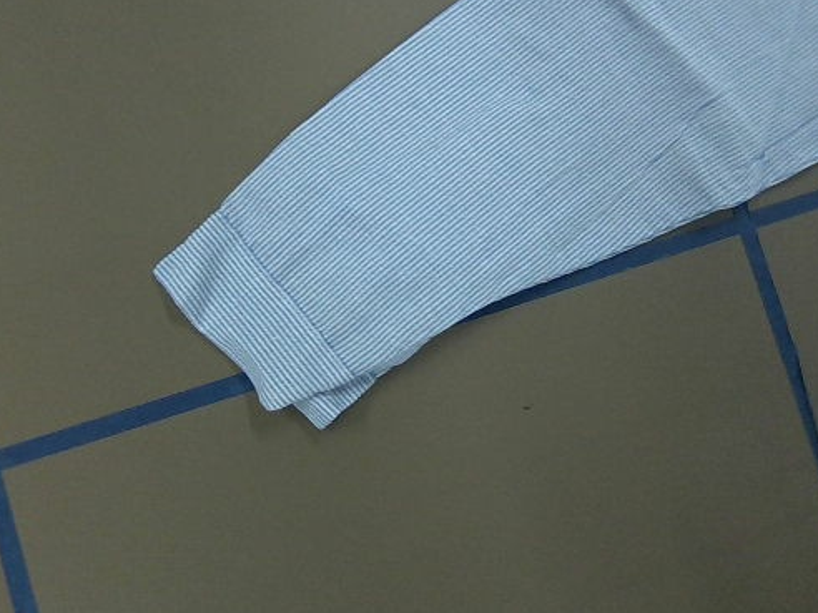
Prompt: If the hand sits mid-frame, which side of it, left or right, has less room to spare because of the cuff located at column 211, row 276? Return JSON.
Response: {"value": "left"}

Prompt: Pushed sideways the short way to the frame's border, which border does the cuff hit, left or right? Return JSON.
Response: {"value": "left"}

